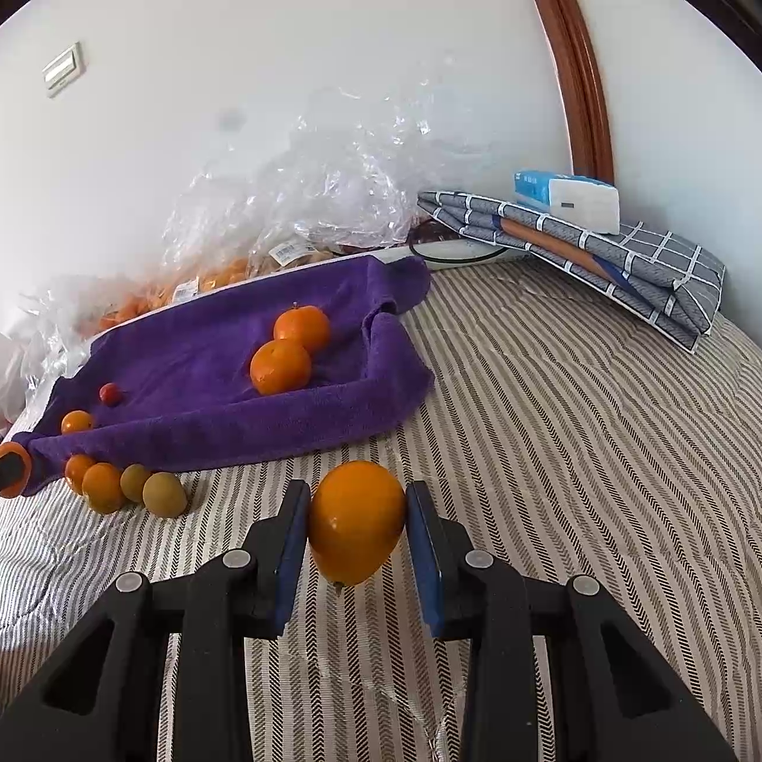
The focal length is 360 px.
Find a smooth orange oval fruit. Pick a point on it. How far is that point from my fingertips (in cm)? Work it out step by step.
Where the fingertips would meet: at (360, 498), depth ≈ 12.9 cm
Smooth orange oval fruit: at (303, 323), depth ≈ 24.8 cm
Ahead = object depth − fingertip depth = 24.8 − 12.9 = 11.9 cm
Right of the fingertips ≈ -3.9 cm
Down from the fingertips ≈ -8.9 cm
Distance = √(ahead² + right² + down²) = √(11.9² + (-3.9)² + (-8.9)²) = 15.4 cm
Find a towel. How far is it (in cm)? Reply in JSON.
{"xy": [166, 350], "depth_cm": 35.3}
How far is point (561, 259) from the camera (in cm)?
25.4
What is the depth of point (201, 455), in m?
0.200
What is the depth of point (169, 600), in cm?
6.2
